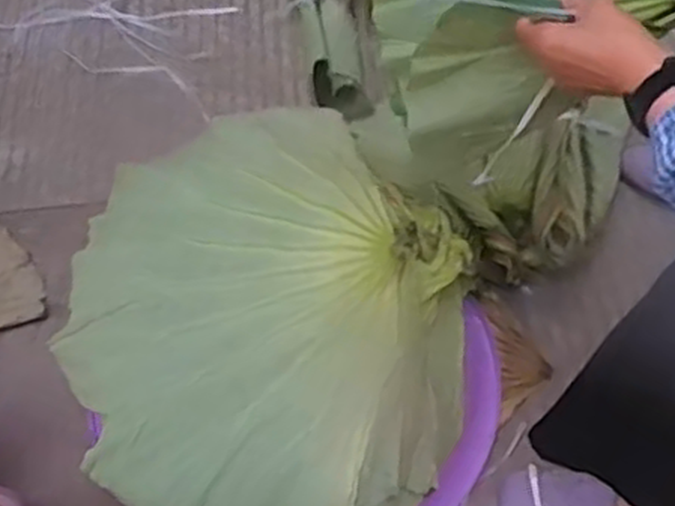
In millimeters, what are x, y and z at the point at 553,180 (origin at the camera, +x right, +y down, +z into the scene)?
(287, -95, 1163)

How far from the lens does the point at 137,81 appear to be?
4.512 feet

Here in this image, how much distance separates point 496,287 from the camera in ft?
3.66

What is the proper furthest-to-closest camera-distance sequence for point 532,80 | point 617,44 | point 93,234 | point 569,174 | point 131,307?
point 569,174 → point 93,234 → point 131,307 → point 532,80 → point 617,44

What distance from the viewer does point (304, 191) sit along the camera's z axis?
89.0 centimetres

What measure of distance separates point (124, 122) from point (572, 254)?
67.1 centimetres

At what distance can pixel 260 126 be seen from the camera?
3.322 feet

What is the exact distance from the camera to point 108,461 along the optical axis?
812 mm

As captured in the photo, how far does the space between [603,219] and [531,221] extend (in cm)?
10.8

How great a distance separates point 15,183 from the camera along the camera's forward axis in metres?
1.30

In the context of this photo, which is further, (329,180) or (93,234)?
(93,234)

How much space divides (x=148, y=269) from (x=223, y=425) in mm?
185

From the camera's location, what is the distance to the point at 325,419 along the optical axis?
0.79 m

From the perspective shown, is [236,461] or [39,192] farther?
[39,192]

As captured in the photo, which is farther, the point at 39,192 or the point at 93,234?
the point at 39,192

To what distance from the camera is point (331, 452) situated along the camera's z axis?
2.565 feet

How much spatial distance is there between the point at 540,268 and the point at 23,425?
704 millimetres

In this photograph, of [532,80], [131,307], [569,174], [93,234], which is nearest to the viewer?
[532,80]

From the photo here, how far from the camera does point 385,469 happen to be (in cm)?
78.4

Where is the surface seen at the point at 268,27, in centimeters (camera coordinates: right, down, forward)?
(-11.6, -37.4, 144.5)

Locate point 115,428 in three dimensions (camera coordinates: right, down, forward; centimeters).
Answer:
(-21.4, 16.9, 81.7)

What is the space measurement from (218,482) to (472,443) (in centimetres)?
34.1

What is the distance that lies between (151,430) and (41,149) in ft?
2.34
